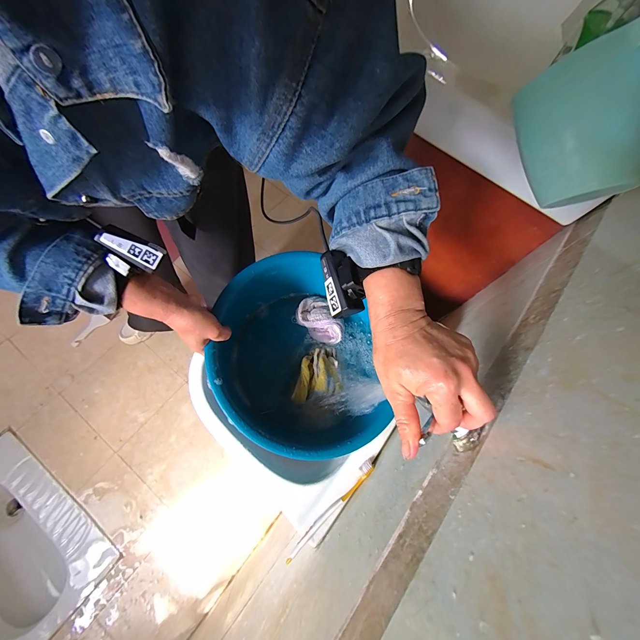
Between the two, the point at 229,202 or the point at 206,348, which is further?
the point at 229,202

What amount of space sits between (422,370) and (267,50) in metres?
0.24

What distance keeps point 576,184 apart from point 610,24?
0.33m

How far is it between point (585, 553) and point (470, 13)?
1.06 metres

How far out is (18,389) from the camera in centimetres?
103.4

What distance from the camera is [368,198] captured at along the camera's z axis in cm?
27.8

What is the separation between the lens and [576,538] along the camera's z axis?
0.14m

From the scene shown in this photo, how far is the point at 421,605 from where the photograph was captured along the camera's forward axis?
0.610 feet

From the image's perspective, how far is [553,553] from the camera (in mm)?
139

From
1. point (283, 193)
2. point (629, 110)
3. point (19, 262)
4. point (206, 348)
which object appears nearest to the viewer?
point (629, 110)

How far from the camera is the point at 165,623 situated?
0.84 meters

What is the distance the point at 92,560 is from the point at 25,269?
40.08 inches

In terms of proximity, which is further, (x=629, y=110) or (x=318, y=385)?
(x=318, y=385)

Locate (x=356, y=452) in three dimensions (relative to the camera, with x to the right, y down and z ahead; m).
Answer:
(0.059, 0.216, 0.475)

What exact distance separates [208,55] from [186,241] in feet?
1.60

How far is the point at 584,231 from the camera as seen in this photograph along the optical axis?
0.39 metres

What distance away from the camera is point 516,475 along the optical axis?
193 mm

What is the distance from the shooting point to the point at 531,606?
13.1 centimetres

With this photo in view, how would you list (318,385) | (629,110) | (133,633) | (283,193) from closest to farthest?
(629,110), (318,385), (133,633), (283,193)

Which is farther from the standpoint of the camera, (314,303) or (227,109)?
(314,303)

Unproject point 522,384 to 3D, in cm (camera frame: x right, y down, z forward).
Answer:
(18.1, 5.7, 26.1)

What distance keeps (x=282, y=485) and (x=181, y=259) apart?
2.572 feet

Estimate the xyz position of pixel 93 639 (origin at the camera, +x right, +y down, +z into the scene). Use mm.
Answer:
(-634, 893, 815)
